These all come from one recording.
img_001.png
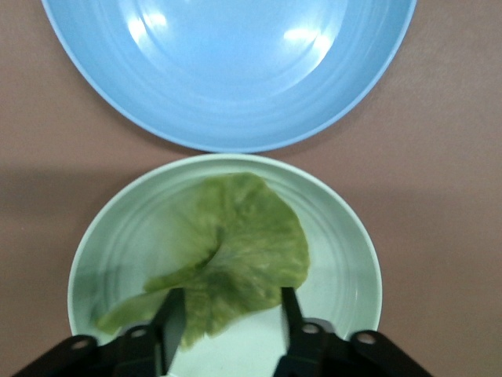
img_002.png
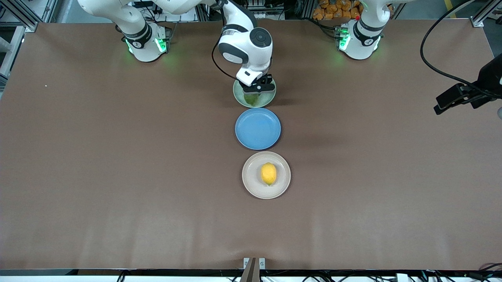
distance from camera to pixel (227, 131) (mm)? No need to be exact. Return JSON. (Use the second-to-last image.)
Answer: {"result_mm": 180}
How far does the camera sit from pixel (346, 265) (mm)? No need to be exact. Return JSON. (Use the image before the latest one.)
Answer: {"result_mm": 195}
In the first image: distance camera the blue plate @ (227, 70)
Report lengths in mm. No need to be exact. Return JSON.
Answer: {"result_mm": 184}
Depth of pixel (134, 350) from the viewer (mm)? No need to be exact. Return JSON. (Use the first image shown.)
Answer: {"result_mm": 101}
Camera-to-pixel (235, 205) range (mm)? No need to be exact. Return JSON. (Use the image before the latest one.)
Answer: {"result_mm": 192}
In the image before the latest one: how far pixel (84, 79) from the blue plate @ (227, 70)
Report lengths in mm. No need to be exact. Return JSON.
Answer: {"result_mm": 89}
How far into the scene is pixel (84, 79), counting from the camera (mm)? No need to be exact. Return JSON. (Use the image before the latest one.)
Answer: {"result_mm": 186}
